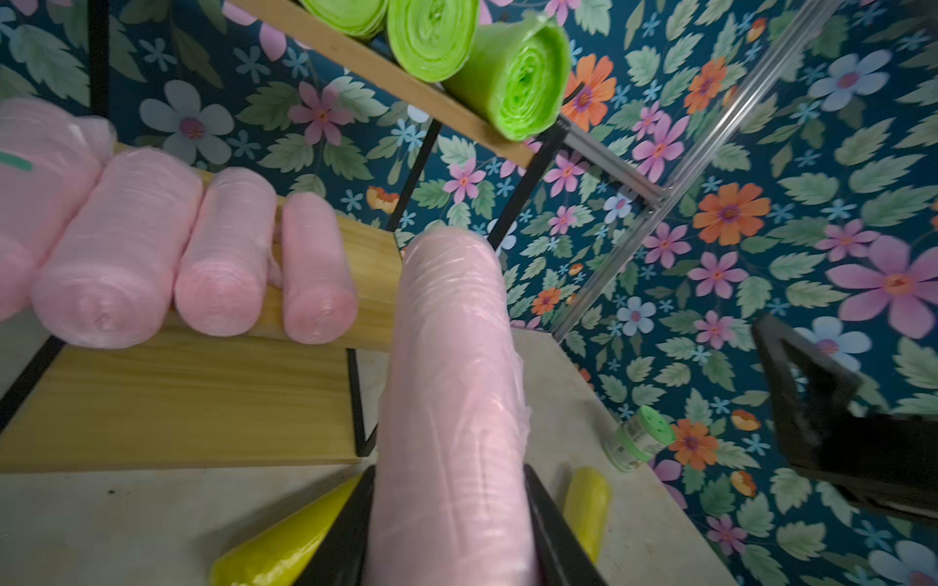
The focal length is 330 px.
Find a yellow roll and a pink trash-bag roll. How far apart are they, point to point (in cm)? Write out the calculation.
Yellow roll: at (268, 560), depth ≈ 23.8 cm
Pink trash-bag roll: at (102, 289), depth ≈ 14.6 cm
Gap in the image plane ≈ 18.5 cm
Depth gap = 23.8 − 14.6 = 9.2 cm
Straight-line distance = √(gap in the image plane² + depth gap²) = √(18.5² + 9.2²) = 20.7 cm
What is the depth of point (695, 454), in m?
0.670
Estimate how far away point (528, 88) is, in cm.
18.6
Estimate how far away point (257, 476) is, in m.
0.315
